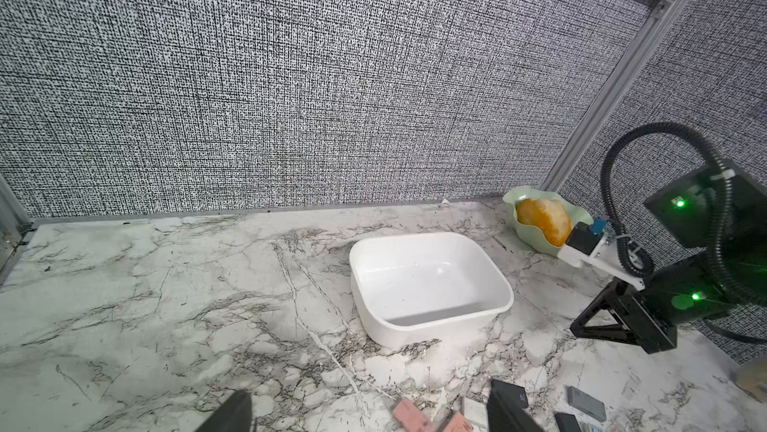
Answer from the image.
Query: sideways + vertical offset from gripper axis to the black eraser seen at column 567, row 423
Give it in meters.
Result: right: 0.259m / down: 0.274m
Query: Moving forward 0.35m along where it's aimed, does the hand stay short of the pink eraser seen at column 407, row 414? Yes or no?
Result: no
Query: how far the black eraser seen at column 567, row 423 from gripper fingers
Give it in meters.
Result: about 0.412m
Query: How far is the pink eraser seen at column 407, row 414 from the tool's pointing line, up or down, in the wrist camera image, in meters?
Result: down: 0.239m
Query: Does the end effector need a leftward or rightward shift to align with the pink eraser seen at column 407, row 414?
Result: right
